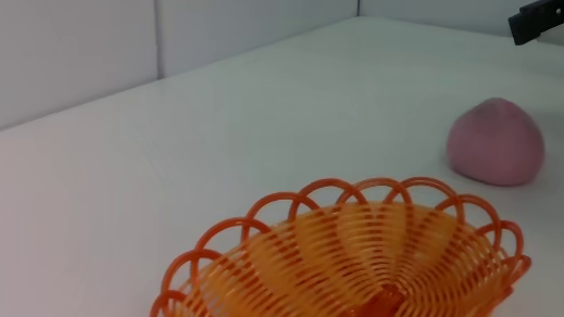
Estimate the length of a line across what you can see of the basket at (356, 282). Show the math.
Real span ≈ 13.8 cm
Edges: (167, 270), (525, 270)
Apparent span = 525 - 167 = 358 px
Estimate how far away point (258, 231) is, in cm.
31.4
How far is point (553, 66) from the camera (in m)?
0.694
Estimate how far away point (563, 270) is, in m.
0.340
